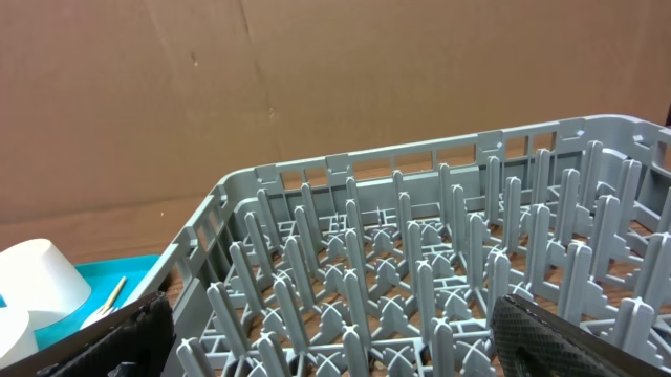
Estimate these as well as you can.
fingertips—the cup @ (x=31, y=283) distance? A rough figure will do. Answer: 17 inches.
